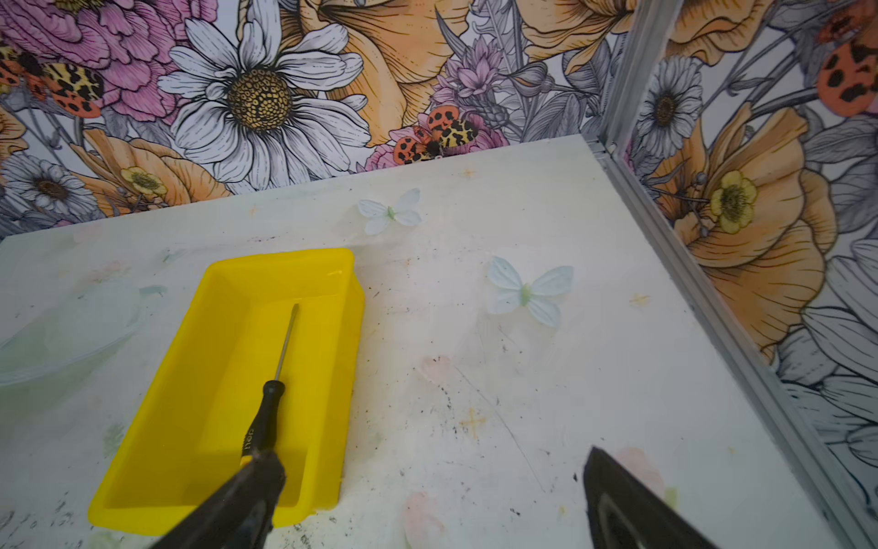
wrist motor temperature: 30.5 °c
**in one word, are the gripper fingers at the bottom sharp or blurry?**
blurry

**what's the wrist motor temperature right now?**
30.5 °c

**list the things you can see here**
a yellow tray, a black-handled screwdriver, a clear container, two pale butterflies, flowery panels and dark gripper fingers.

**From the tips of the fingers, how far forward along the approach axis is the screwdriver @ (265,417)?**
Something like 16.1 cm.

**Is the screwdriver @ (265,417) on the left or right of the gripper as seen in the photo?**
Left.

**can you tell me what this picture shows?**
a gripper's view of a pale tabletop with a yellow tray holding a screwdriver, a clear container at the left, two butterfly decorations and floral panels around the edges.

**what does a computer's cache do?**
it keeps frequently used data close at hand so it can be fetched faster.

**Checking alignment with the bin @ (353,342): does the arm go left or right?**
Hmm, left.

